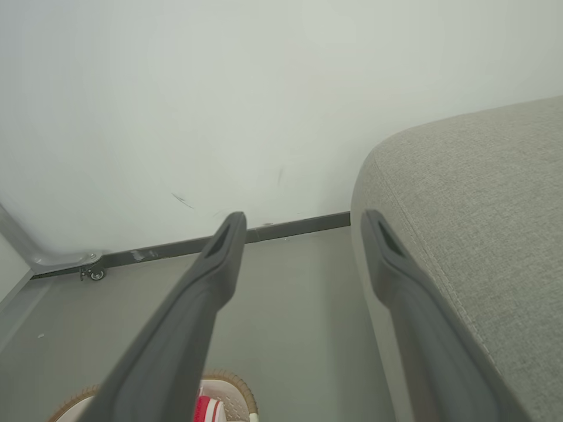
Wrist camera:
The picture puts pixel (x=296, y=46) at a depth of 58.1 cm.
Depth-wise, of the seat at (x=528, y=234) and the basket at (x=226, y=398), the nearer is the seat.
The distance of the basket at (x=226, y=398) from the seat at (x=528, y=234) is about 39.7 cm.
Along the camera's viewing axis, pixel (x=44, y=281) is 88.6 cm out.
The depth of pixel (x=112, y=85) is 63.2 cm.
